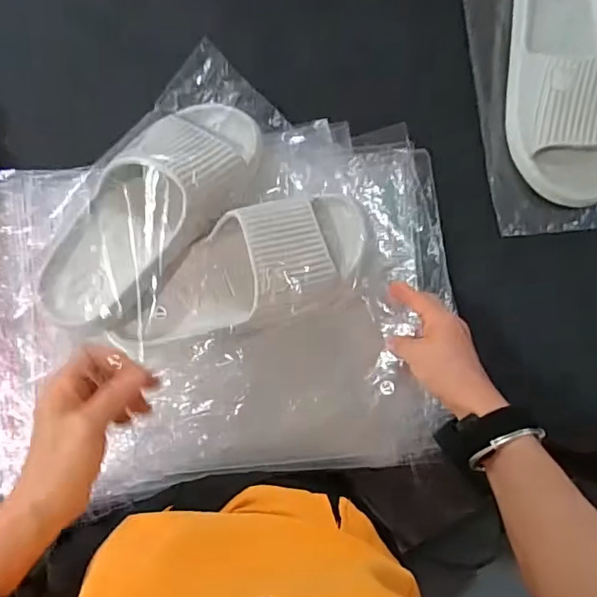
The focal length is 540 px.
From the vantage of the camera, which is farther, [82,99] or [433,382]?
[82,99]

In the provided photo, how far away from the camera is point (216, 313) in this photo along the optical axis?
19.87 inches

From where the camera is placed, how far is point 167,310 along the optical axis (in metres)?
0.496

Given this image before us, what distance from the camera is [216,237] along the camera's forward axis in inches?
19.61

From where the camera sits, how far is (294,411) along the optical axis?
49.4 centimetres

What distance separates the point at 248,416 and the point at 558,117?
0.440m

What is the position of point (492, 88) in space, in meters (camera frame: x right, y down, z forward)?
(0.209, -0.226, 0.638)

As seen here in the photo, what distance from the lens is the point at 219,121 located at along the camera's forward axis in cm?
51.2

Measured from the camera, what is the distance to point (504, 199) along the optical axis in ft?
1.972

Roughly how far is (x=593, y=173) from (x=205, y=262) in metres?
0.427

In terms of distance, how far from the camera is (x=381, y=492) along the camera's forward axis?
3.439ft

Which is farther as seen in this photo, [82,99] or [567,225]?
[567,225]

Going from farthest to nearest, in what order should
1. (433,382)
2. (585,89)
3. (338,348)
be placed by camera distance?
(585,89), (338,348), (433,382)

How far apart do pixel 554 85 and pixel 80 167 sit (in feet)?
1.578

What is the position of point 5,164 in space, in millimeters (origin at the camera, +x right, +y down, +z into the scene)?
(-283, -128, 509)

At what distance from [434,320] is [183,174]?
9.92 inches

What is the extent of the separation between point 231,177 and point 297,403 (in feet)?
0.718

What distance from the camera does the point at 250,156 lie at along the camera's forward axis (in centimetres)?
52.5

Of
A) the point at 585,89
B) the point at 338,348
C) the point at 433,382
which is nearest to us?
the point at 433,382

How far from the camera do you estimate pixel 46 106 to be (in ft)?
1.754

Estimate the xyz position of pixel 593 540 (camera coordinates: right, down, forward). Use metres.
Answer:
(0.183, 0.152, 0.339)

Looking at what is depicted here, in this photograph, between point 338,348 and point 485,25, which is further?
point 485,25

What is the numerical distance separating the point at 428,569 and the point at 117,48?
0.985 meters
